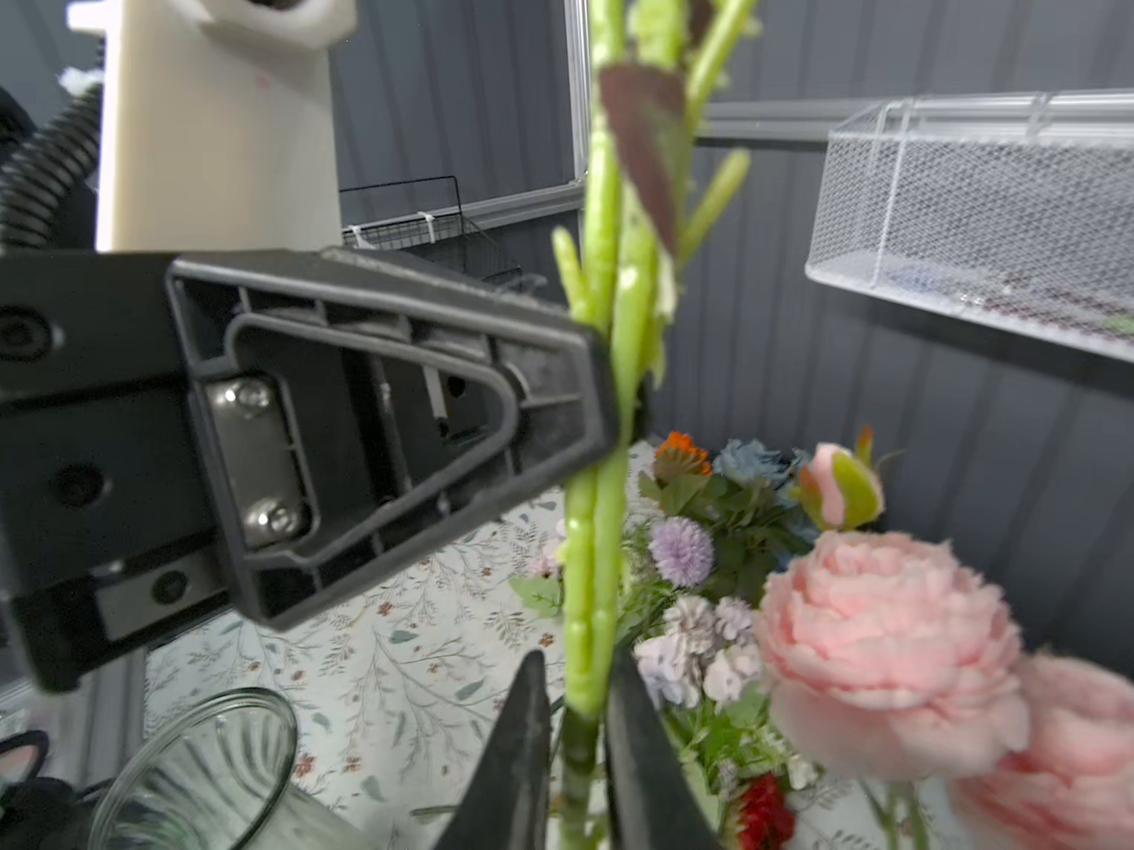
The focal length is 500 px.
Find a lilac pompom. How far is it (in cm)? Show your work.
Location: (681, 546)
Endpoints: (654, 561), (710, 542)
Apparent size = √((710 − 654)² + (561 − 542)²) = 59 px
Real size ≈ 5.7 cm
Distance = focal length × real size / apparent size = 500 × 5.7 / 59 = 48.3 cm
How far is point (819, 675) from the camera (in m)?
0.139
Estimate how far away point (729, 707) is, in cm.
38.7
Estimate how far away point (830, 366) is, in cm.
58.0
